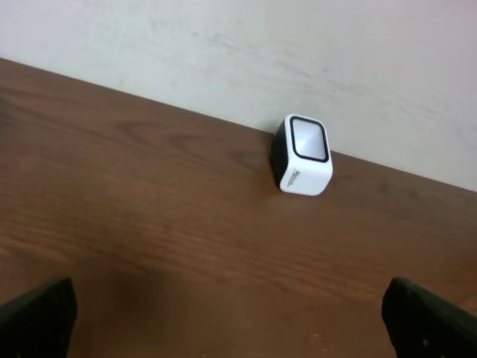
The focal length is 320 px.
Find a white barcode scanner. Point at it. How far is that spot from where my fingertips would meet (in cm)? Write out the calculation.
Where the fingertips would meet: at (225, 294), depth ~ 9.5 cm
White barcode scanner: at (300, 153), depth ~ 53.5 cm
Ahead = object depth - fingertip depth = 53.5 - 9.5 = 44.0 cm
Right of the fingertips ~ 12.0 cm
Down from the fingertips ~ -7.7 cm
Distance = sqrt(ahead**2 + right**2 + down**2) = sqrt(44.0**2 + 12.0**2 + (-7.7)**2) = 46.3 cm
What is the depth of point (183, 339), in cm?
33.5
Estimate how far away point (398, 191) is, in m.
0.69
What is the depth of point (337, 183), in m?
0.63
